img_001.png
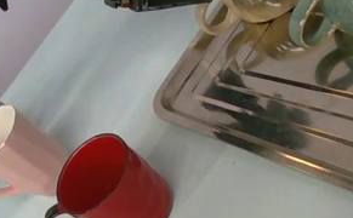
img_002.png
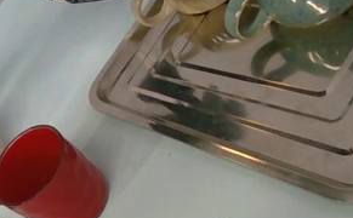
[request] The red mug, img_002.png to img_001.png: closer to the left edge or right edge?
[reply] right edge
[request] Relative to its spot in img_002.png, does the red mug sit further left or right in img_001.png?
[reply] right
